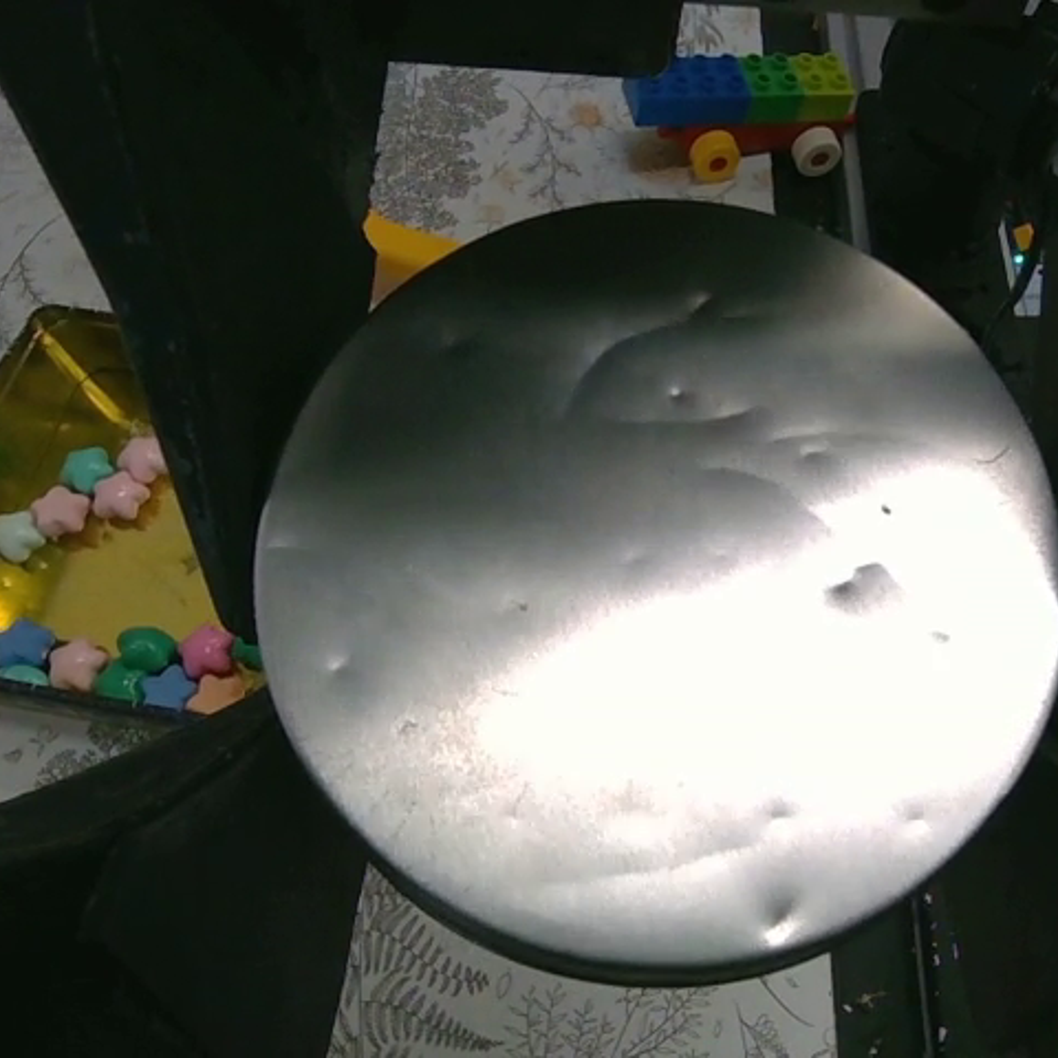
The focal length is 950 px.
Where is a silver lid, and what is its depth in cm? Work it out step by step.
Pixel: (664, 600)
Endpoints: (382, 304), (940, 862)
Apparent span = sqrt((940 - 382)^2 + (862 - 304)^2) = 789 px
True span: about 8.0 cm
Depth = focal length * true span / apparent span = 950 * 8.0 / 789 = 9.6 cm
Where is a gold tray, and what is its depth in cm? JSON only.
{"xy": [106, 583], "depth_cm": 42.6}
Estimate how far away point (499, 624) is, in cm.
9.0
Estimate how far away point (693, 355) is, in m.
0.102
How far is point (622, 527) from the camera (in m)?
0.094
